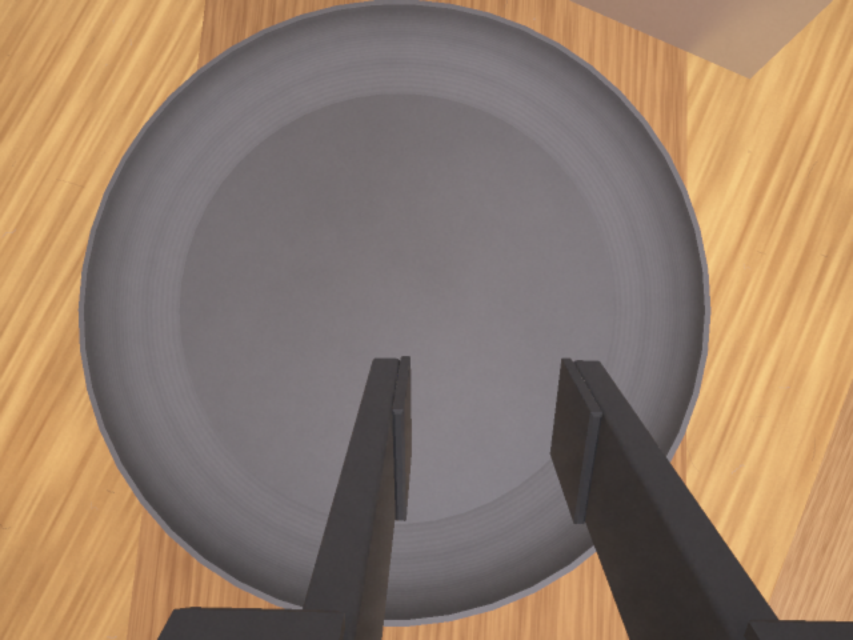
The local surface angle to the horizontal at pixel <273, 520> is 21°.
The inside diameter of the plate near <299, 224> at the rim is 21.9 centimeters.
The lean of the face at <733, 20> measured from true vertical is 0°.
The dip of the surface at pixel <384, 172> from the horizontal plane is 0°.
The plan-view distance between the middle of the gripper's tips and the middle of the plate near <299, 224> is 4.5 centimeters.
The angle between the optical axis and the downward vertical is 7°.
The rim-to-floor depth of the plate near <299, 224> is 1.8 centimeters.
